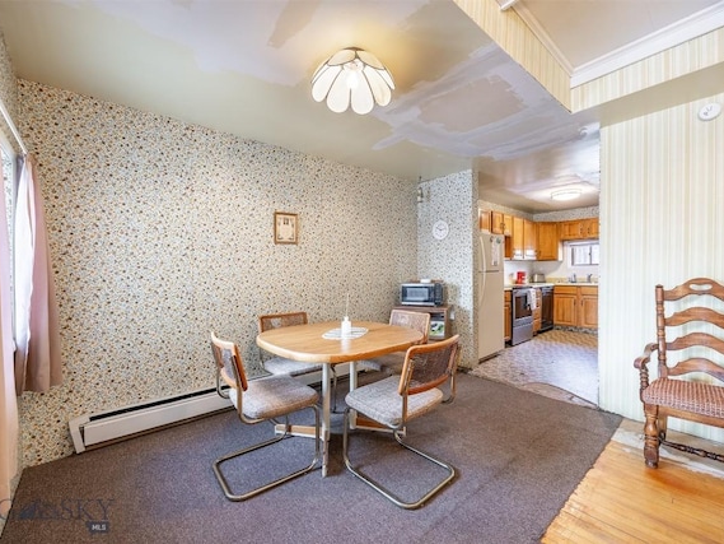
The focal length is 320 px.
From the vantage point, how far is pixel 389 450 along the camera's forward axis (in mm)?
2141

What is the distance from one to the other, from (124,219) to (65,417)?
54.4 inches

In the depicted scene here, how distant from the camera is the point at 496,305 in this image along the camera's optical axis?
4.51m

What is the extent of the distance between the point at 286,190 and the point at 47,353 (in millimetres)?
2148

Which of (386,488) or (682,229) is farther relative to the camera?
(682,229)

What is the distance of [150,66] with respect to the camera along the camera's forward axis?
1.92 meters

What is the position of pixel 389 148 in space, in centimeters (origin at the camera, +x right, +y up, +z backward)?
(29, 125, -321)

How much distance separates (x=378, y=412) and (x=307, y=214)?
2.23 meters

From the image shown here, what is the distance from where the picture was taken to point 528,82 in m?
2.02

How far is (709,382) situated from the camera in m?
2.20

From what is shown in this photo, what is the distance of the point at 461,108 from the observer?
2.39 meters

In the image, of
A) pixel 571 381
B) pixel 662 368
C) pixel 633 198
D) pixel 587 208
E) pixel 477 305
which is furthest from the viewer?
pixel 587 208

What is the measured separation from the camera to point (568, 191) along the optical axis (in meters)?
4.70

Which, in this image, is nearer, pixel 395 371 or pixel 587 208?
pixel 395 371

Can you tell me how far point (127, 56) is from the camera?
1.83 m

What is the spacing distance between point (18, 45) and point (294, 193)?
1960 mm

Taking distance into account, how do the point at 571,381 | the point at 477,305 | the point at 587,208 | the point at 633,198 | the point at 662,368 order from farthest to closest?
1. the point at 587,208
2. the point at 477,305
3. the point at 571,381
4. the point at 633,198
5. the point at 662,368

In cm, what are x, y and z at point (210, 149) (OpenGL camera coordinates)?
(-130, 105, -275)

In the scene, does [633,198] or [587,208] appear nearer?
[633,198]

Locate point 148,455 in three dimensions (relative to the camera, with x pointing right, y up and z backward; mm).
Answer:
(-1398, -1199, -2096)

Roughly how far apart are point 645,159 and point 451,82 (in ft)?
5.60

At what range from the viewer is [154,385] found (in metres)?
2.48

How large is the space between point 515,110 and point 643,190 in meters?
1.19
